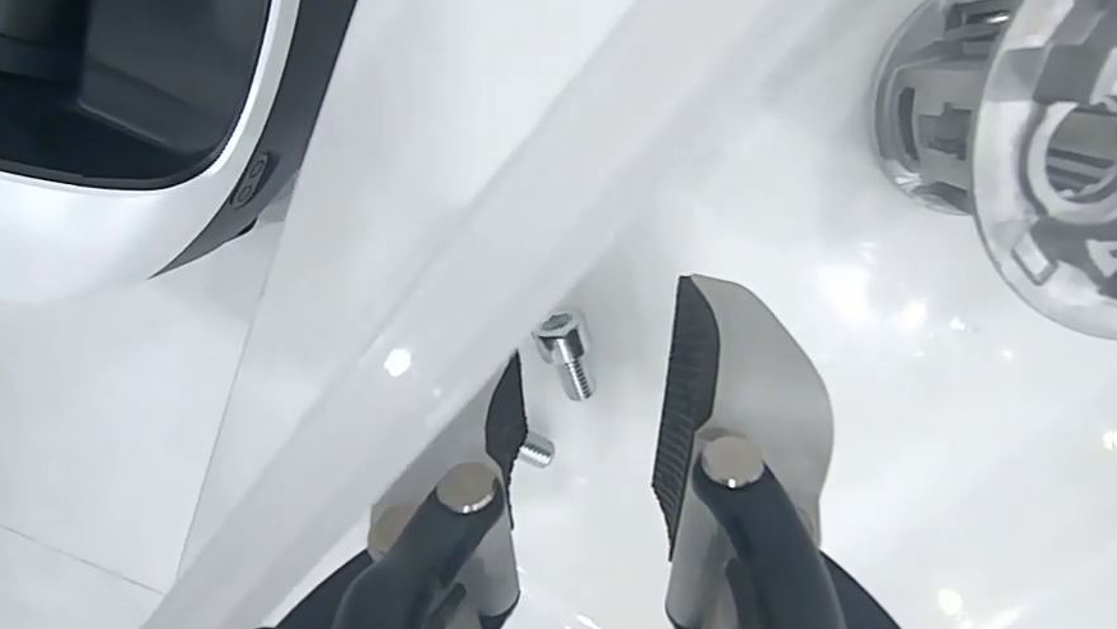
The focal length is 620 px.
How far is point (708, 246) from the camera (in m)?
0.136
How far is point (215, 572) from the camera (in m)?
0.176
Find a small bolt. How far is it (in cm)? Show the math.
Position in the image: (566, 349)
Edges: (553, 313), (582, 401)
Size in pixels = √((582 − 553)² + (401 − 313)²) = 93 px
Physical size ≈ 2.3 cm
Depth = focal length × physical size / size in pixels = 620 × 2.3 / 93 = 15.3 cm
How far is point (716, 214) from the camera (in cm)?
13.3
